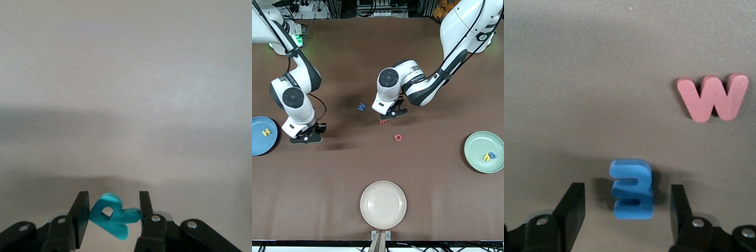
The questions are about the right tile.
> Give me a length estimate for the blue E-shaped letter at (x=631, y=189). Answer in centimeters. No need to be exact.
4
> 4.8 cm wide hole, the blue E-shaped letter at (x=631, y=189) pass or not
Yes.
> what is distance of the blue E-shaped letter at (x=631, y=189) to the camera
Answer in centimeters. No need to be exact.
15
